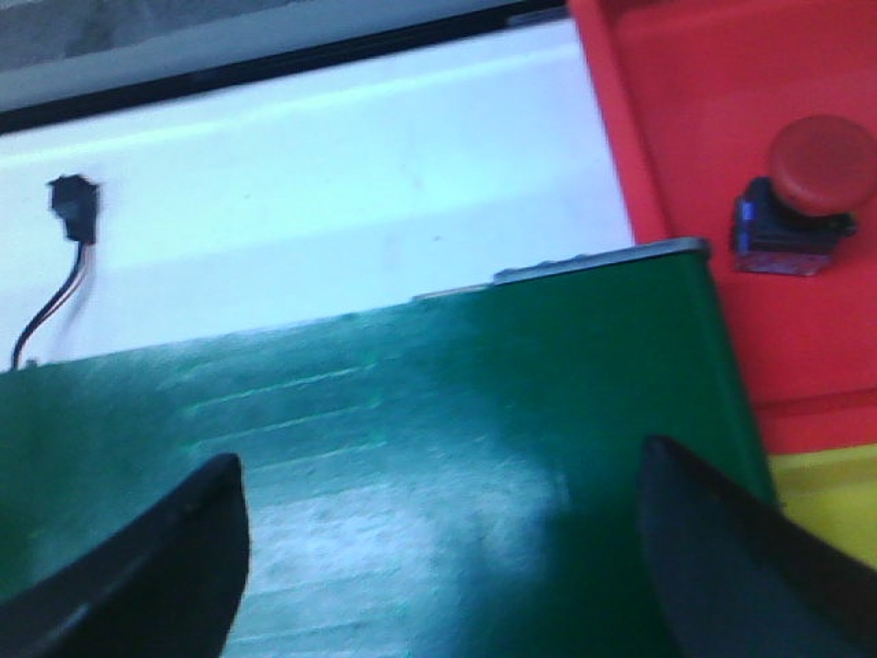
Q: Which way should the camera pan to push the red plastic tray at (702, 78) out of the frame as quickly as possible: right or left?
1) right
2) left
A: 2
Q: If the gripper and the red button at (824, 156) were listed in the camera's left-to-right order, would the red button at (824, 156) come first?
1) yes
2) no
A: 2
